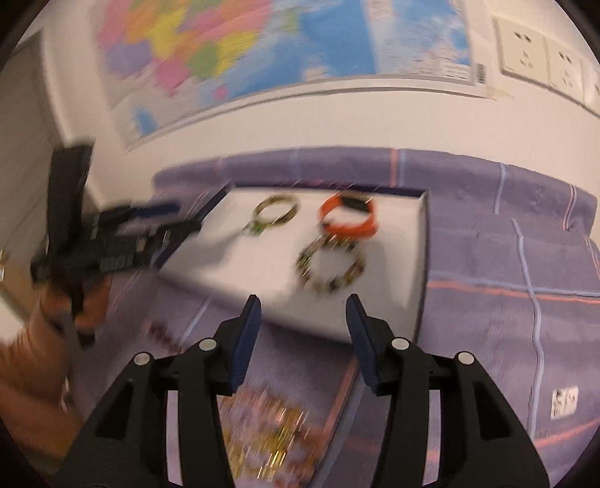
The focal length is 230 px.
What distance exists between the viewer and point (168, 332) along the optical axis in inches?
8.31

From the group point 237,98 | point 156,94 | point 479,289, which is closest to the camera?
point 479,289

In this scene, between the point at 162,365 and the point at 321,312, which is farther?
the point at 321,312

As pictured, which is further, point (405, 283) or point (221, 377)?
point (405, 283)

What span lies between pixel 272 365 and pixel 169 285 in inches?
7.18

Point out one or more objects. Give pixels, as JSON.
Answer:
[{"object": "purple cloth", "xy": [506, 263]}]

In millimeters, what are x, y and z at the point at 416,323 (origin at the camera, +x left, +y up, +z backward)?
(-83, -59, -145)

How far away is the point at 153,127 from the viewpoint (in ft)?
1.529

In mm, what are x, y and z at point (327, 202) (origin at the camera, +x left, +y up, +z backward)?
(-31, 48, -280)

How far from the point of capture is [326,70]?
26.1 centimetres

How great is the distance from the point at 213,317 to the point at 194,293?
0.050 m

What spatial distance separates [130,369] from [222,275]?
20.7 centimetres

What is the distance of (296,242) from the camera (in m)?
0.266

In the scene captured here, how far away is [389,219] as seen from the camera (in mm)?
258

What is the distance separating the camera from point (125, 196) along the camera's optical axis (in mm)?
839

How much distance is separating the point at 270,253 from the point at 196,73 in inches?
15.07

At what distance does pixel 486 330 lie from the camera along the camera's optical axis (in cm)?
13.6

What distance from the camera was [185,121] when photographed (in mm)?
419
